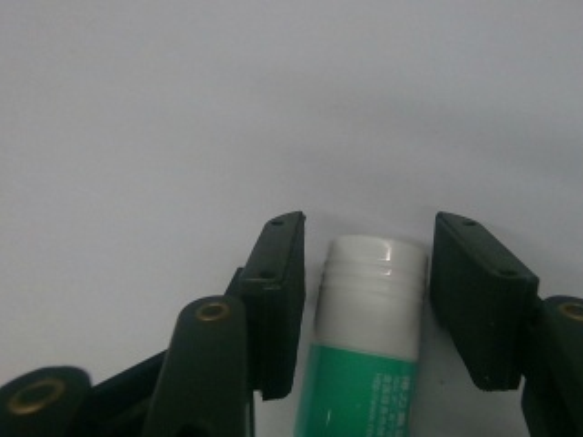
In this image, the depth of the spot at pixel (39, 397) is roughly 0.058 meters.
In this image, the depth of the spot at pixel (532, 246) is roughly 0.103 meters.
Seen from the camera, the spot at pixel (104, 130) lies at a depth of 0.149 meters.
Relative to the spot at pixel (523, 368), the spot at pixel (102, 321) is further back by 0.062 meters.
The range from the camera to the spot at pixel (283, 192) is 0.125 meters.
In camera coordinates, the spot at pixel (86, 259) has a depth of 0.130 meters.
